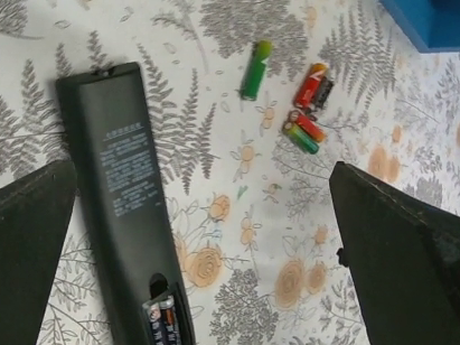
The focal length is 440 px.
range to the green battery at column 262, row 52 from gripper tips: 17.4 cm
